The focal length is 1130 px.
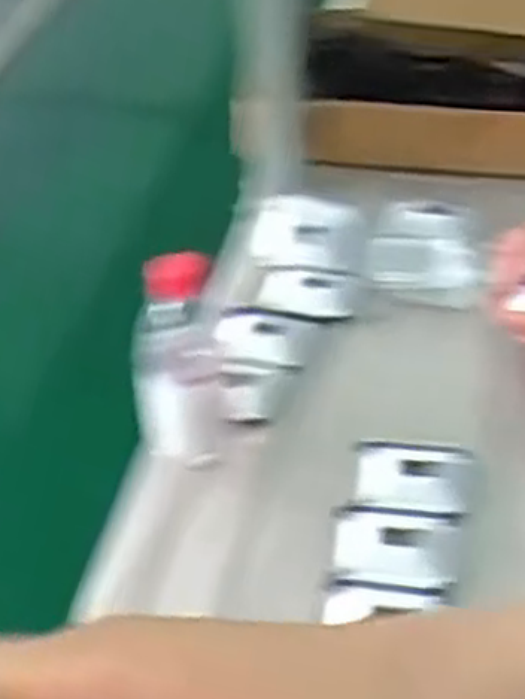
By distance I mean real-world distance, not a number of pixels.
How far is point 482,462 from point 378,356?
15.3cm

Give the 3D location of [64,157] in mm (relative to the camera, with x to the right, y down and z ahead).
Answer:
(-306, -297, 1735)

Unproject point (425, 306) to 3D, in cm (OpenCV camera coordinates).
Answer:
(14.5, -3.9, 103.0)

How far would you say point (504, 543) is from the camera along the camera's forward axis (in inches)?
32.97

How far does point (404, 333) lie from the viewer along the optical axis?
1020 millimetres

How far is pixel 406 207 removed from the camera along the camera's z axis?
115.8 cm

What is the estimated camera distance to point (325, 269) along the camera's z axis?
3.498ft

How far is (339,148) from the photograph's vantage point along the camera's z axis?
1213mm

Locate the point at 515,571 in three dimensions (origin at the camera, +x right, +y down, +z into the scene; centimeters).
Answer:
(17.7, 15.7, 81.5)

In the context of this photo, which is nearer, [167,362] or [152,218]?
[167,362]

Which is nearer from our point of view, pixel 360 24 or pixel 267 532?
pixel 267 532

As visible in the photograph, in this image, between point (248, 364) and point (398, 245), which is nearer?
point (248, 364)

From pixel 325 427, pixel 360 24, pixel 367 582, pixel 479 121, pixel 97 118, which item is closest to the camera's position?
pixel 367 582

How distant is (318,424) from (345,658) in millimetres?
732

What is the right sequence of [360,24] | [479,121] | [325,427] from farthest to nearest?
[360,24] > [479,121] > [325,427]

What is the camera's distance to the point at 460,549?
32.46 inches

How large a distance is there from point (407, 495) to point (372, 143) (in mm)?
466

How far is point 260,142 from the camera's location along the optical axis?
1194mm

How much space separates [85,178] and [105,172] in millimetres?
34

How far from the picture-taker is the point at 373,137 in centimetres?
119.2

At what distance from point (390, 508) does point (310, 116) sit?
0.498 meters

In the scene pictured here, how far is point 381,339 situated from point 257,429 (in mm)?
160

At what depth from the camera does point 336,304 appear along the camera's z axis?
104.9 cm
